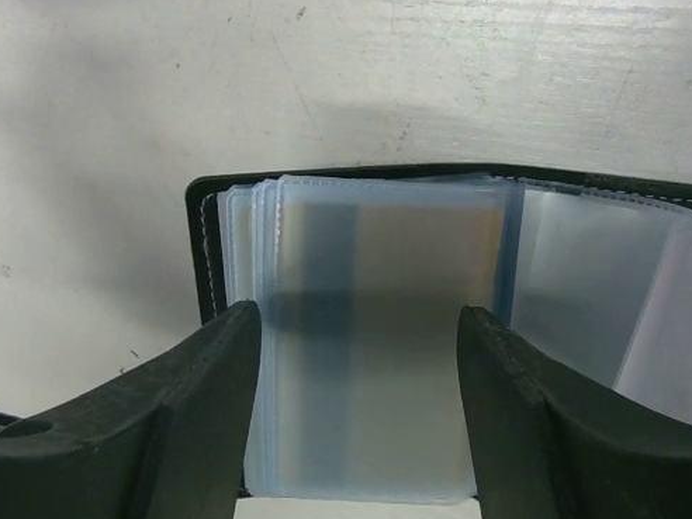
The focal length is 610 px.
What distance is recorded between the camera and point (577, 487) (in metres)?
0.068

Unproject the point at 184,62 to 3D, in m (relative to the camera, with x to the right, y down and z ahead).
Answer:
(-0.053, -0.065, 0.200)

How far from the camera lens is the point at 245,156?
0.653ft

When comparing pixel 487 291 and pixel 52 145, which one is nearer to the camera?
pixel 487 291

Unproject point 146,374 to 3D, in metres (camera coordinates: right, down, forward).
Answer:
(-0.031, 0.018, 0.099)

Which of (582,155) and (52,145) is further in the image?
(52,145)

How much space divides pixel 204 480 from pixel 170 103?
0.475ft

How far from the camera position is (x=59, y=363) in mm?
296

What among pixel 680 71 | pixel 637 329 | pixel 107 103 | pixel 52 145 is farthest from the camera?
pixel 52 145

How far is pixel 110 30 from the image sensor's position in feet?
0.700

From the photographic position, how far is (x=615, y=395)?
0.292 feet

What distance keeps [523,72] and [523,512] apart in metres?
0.102

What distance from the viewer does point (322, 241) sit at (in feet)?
0.488

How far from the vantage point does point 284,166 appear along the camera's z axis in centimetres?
19.2

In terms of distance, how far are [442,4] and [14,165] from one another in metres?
0.204

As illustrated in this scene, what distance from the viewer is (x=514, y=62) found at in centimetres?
14.7

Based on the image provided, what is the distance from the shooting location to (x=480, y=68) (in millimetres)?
151

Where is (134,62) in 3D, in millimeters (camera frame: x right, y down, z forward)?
(-73, -68, 212)

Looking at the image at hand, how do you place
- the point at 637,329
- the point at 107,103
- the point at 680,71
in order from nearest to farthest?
the point at 680,71, the point at 637,329, the point at 107,103

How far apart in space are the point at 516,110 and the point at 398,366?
71 mm

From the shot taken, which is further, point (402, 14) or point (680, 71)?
point (402, 14)

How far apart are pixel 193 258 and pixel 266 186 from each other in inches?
3.53

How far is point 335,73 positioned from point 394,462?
10.9 cm
